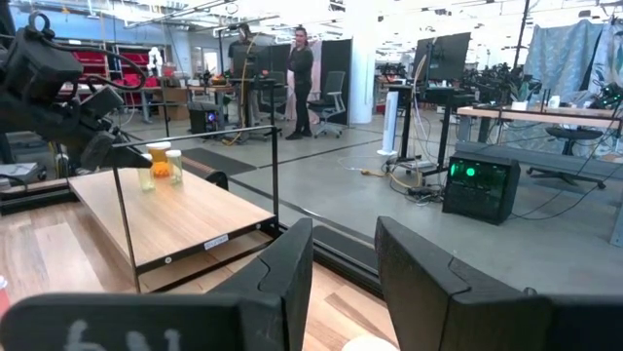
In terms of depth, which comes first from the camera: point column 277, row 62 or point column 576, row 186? Point column 576, row 186 is in front.
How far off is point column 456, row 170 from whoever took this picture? I'd estimate 2.58 metres.
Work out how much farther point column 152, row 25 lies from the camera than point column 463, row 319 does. It's 4.58 metres deeper.
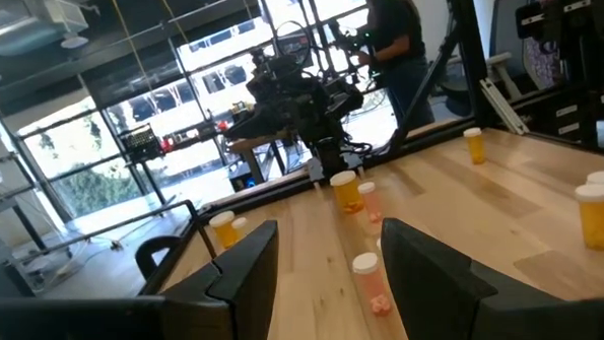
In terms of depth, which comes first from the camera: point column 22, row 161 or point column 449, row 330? Point column 449, row 330 is in front.
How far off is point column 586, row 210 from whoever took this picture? I'd estimate 0.32 metres.
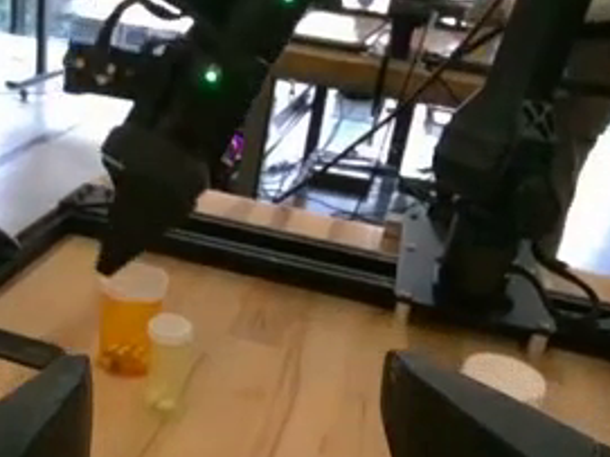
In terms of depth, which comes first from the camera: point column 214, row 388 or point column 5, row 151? Point column 214, row 388 is in front.
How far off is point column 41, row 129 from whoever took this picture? I'd estimate 3.57 metres.
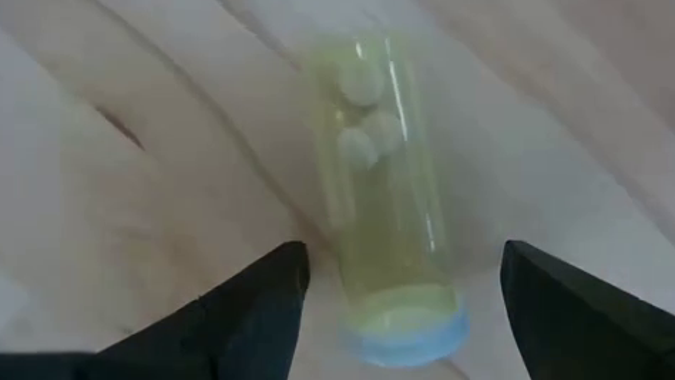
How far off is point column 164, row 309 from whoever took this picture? I'd estimate 0.10 metres.
